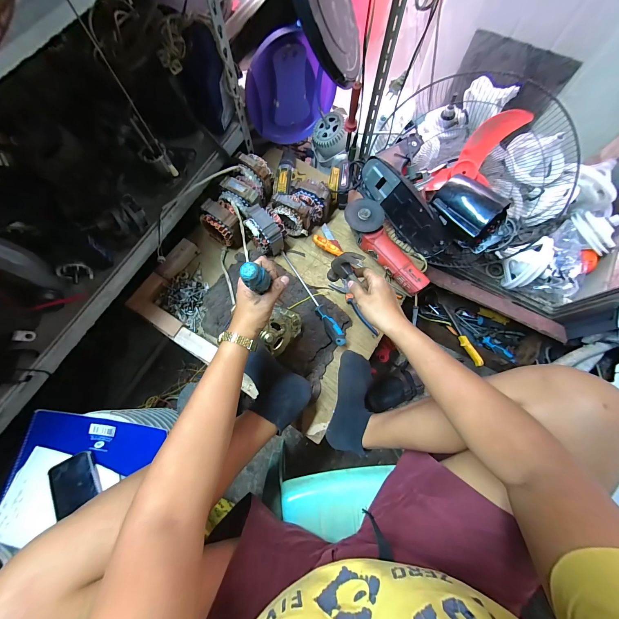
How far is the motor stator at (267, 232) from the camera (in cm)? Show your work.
Edge pixels: (251, 206), (281, 253)
True size across the line of sight ~ 14.8 cm
Size in pixels = sqrt((281 - 251)**2 + (253 - 206)**2) = 56 px
Focal length ~ 260 px
Depth = focal length * true size / size in pixels = 260 * 14.8 / 56 = 68.7 cm
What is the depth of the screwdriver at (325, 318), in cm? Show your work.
Edge pixels: (281, 253), (345, 345)
True size across the line of sight ~ 28.6 cm
Size in pixels = sqrt((345 - 281)**2 + (345 - 253)**2) = 112 px
Depth = focal length * true size / size in pixels = 260 * 28.6 / 112 = 66.4 cm
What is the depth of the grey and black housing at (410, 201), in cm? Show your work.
Edge pixels: (365, 162), (442, 252)
True size across the line of sight ~ 30.8 cm
Size in pixels = sqrt((442 - 365)**2 + (252 - 162)**2) = 118 px
Depth = focal length * true size / size in pixels = 260 * 30.8 / 118 = 67.9 cm
